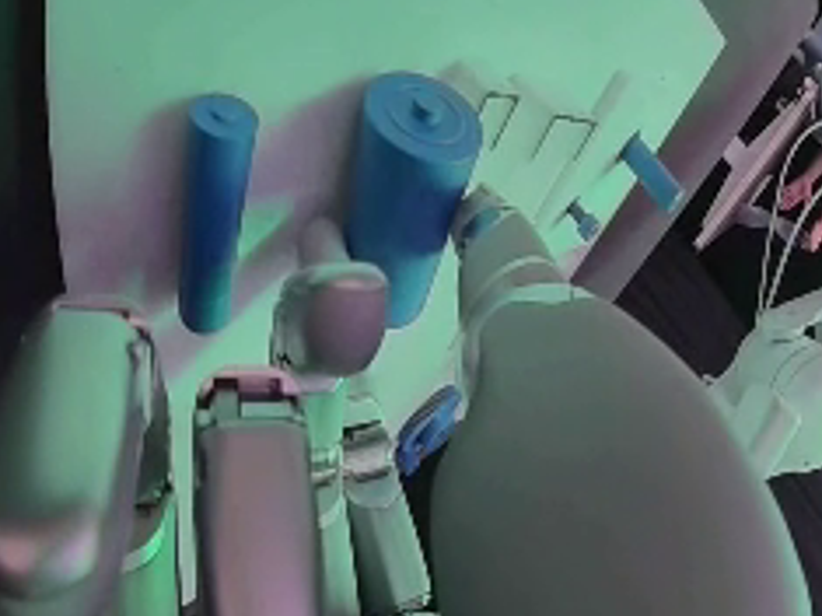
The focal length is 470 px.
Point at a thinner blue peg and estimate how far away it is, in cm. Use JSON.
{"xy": [222, 204], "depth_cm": 8.9}
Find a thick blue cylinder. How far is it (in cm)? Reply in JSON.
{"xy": [404, 194], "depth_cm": 11.2}
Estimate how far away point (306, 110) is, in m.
0.106
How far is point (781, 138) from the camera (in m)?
1.286
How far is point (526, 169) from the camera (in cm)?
17.1
